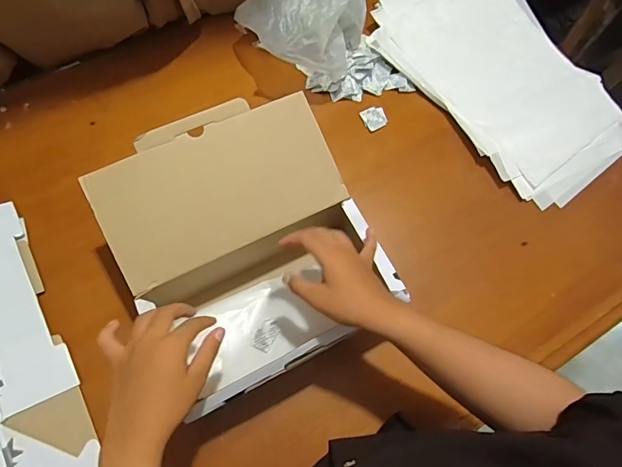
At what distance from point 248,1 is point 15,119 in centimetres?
39.2

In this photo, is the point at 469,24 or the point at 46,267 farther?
the point at 469,24

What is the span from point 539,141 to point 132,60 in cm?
64.8

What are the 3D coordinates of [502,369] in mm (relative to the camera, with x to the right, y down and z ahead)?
(169, 120, 382)

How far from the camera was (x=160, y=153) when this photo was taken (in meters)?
0.490

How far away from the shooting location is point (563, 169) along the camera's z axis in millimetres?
659

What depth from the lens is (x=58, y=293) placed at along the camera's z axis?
56.2cm

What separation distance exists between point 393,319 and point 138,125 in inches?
19.40

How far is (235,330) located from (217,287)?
3.12 inches

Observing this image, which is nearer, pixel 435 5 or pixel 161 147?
pixel 161 147

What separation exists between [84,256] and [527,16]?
800mm

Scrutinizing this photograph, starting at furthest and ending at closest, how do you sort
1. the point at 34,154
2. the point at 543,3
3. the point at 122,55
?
the point at 543,3
the point at 122,55
the point at 34,154

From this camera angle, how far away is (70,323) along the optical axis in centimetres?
55.2

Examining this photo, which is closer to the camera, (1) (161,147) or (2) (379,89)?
(1) (161,147)

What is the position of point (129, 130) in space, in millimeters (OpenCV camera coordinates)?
(-276, -156, 656)

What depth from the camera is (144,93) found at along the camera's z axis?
0.675m

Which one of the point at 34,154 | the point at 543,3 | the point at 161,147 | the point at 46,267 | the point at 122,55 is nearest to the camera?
the point at 161,147

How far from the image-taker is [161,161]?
1.611 ft

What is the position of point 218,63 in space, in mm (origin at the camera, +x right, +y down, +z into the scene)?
(-150, -276, 702)

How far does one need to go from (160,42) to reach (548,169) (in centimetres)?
64.0

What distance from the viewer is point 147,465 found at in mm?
338

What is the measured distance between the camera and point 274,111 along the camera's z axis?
0.520 metres

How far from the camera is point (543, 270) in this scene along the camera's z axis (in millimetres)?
626
